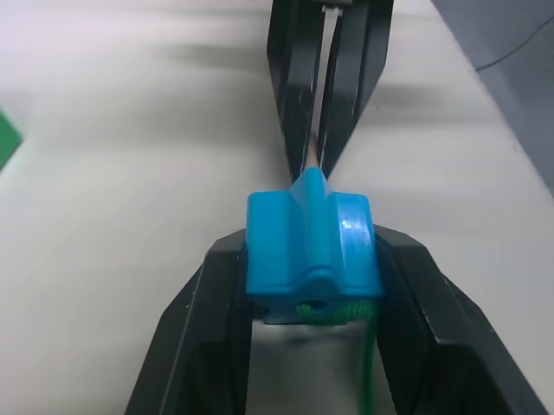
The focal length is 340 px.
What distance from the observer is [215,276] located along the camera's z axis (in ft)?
0.219

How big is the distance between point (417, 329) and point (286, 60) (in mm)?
80

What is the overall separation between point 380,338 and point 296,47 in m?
0.082

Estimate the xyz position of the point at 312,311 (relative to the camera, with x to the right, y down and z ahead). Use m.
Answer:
(0.008, 0.024, 0.077)

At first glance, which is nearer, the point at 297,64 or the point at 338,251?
the point at 338,251

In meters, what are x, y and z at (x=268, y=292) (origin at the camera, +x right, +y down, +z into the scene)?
(-0.002, 0.018, 0.072)

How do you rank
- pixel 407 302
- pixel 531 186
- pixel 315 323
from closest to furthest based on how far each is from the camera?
pixel 407 302, pixel 315 323, pixel 531 186

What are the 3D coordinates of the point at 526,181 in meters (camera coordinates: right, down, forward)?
(0.092, -0.008, 0.125)

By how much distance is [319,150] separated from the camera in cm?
11.0

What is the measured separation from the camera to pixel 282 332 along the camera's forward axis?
0.091 m

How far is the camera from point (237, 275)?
6.8cm

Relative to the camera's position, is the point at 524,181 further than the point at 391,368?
Yes

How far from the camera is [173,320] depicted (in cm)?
6.3

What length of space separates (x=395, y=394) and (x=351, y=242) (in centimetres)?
3.3

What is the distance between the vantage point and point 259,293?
0.236 ft

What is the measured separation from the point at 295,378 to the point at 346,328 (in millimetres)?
18

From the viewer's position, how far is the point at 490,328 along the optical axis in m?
0.060

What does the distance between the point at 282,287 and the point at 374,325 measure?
0.026 meters

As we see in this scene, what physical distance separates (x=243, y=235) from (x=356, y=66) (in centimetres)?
6.1

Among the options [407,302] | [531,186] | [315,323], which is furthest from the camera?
[531,186]

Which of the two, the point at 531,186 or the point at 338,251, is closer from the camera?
the point at 338,251

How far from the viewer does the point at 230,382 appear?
6.2cm

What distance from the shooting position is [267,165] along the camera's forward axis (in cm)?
12.4
